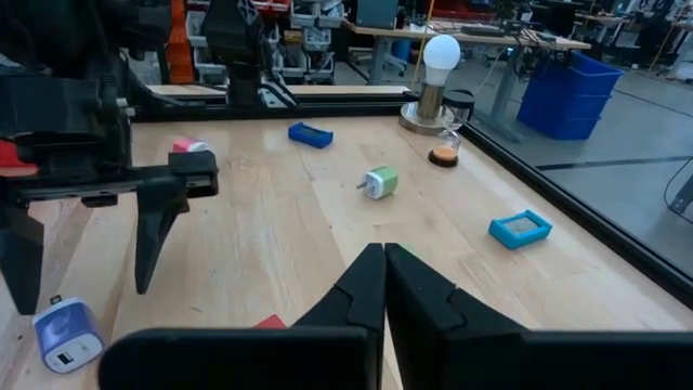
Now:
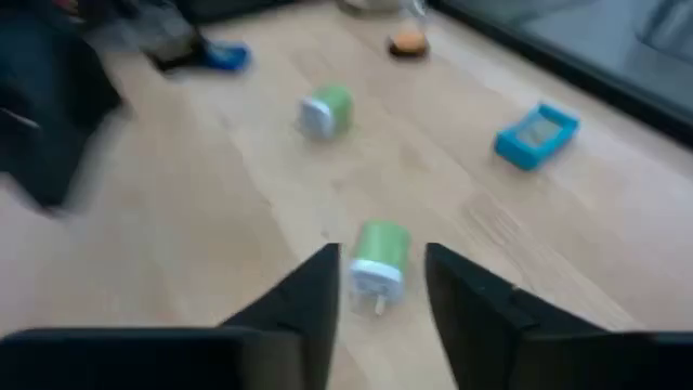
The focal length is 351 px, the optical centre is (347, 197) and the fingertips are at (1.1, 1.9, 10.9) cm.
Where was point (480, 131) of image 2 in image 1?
[482, 218]
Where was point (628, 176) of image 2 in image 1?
[582, 268]
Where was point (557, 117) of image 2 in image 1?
[537, 219]
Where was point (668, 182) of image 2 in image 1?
[610, 279]
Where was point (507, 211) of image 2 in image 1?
[488, 268]
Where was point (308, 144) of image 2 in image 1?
[362, 199]
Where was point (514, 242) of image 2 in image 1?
[488, 285]
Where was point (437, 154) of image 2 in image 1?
[449, 225]
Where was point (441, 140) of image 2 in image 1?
[453, 217]
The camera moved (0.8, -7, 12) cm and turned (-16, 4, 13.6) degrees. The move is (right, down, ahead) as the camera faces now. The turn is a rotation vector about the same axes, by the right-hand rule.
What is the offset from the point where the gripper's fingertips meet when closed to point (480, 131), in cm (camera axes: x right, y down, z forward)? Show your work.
Same point in image 1: (482, 218)
Lens distortion: small
Without the rotation = (482, 218) rotated by (16, -4, -13.6) degrees = (448, 90)
Shift in y = 90 − 131 = -41 px
Pixels from centre = 90 − 197 = -107 px
Depth = (focal length × move down − pixels from centre × move ahead) ÷ shift = (351 × (-7) − (-107) × 12) ÷ (-41) = (-2457 − (-1284)) ÷ (-41) = -1173 ÷ (-41) = 28.6 cm
Right of the camera = (x − centre x) × depth ÷ focal length = (480 − 347) × 28.6 ÷ 351 = 10.8 cm
Down from the camera = (y − centre y) × depth ÷ focal length = (131 − 197) × 28.6 ÷ 351 = -5.4 cm
From the fingertips = (right, down, depth) − fingertips = (10.8, -5.4, 28.6) − (1.1, 1.9, 10.9) = (9.7, -7.3, 17.7) cm
Is that point where the fingertips would close? no
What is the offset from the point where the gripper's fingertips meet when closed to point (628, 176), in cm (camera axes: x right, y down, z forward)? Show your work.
Same point in image 1: (582, 268)
Lens distortion: small
Without the rotation = (582, 268) rotated by (16, -4, -13.6) degrees = (547, 117)
Shift in x = 547 − 628 = -81 px
Pixels from centre = 547 − 347 = 200 px
Depth = (focal length × move right − pixels from centre × move ahead) ÷ shift = (351 × 0.8 − 200 × 12) ÷ (-81) = (280.8 − 2400) ÷ (-81) = -2119.2 ÷ (-81) = 26.2 cm
Right of the camera ≈ 21.3 cm
Down from the camera ≈ -1.6 cm
From the fingertips = (right, down, depth) − fingertips = (21.3, -1.6, 26.2) − (1.1, 1.9, 10.9) = (20.2, -3.5, 15.3) cm
Is that point where the fingertips would close? no
